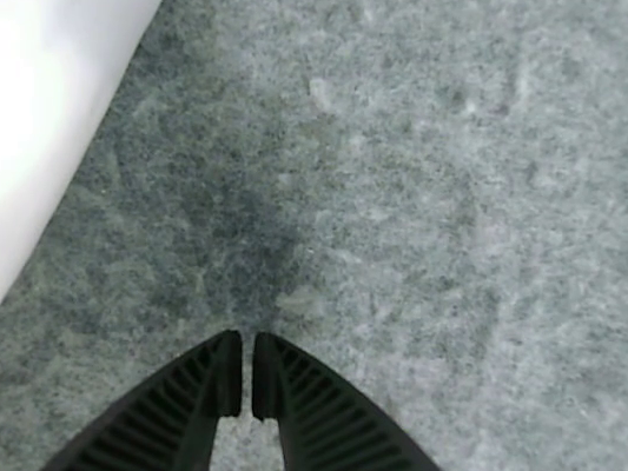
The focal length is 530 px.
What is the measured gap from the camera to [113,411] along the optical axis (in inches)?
3.71

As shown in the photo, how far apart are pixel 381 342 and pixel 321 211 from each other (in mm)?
37

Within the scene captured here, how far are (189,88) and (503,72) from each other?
0.273ft

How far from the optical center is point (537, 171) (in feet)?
0.469

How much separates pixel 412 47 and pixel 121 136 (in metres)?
0.080

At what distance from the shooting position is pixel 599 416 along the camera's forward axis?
138 millimetres

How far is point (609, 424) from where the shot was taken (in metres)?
0.138

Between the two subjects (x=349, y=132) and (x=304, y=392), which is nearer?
(x=304, y=392)

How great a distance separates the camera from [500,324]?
0.139 m

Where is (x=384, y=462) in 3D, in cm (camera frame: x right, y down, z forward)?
(1.1, 3.6, 8.6)

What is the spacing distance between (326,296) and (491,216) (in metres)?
0.048

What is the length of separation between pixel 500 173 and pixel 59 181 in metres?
0.112

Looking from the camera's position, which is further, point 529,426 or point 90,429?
point 529,426

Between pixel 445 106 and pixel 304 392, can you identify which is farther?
pixel 445 106

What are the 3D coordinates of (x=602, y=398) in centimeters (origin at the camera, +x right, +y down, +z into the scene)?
(7.3, 4.1, 13.8)

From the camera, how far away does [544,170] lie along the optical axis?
143 millimetres

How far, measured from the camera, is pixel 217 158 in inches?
5.46

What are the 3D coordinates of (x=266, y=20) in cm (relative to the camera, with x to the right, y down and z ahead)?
(-1.3, -5.7, 14.3)

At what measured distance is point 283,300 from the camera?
0.448ft

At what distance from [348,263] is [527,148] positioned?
0.183ft

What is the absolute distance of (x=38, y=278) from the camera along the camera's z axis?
0.133 metres
